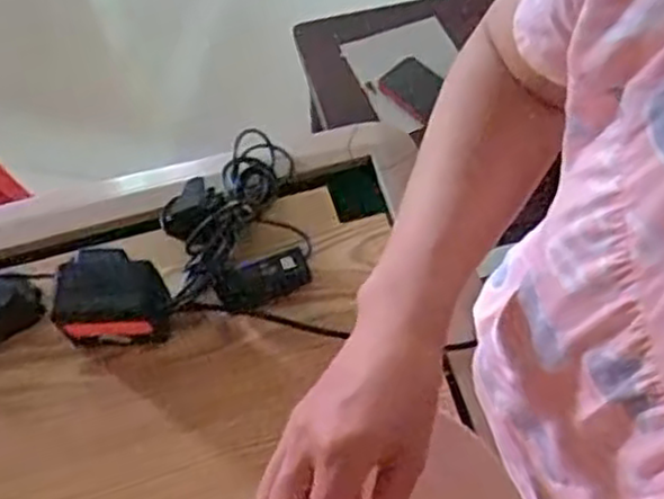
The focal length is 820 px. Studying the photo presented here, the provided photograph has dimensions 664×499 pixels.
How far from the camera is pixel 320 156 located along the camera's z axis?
2.444ft

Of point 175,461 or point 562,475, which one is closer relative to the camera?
point 562,475

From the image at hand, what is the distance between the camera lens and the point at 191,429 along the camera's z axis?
63.5 centimetres

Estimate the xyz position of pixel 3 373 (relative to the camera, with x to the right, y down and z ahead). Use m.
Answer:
(-0.262, 0.099, 0.661)

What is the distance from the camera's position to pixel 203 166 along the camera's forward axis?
2.491 ft

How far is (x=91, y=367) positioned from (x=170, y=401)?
0.07 metres

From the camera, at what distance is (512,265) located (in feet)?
1.99

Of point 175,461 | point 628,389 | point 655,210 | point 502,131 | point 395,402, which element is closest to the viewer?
point 655,210

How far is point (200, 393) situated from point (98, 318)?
0.10m

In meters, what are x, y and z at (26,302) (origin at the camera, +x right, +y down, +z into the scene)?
(-0.249, 0.043, 0.671)

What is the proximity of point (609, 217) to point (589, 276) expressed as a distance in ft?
0.10

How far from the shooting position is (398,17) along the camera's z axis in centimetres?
120.6

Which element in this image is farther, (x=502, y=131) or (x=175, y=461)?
(x=175, y=461)

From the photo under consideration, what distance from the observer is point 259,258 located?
0.67 metres

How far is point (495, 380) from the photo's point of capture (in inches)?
19.76

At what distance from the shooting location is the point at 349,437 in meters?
0.38

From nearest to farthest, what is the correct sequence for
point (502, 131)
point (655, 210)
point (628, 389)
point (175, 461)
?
1. point (655, 210)
2. point (628, 389)
3. point (502, 131)
4. point (175, 461)

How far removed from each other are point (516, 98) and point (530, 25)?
79 millimetres

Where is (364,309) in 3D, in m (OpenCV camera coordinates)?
(0.017, 0.032, 0.438)

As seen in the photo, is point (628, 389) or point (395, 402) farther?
point (395, 402)

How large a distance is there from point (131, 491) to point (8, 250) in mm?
245

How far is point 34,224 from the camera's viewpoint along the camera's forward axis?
2.383 ft

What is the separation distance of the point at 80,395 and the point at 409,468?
343mm
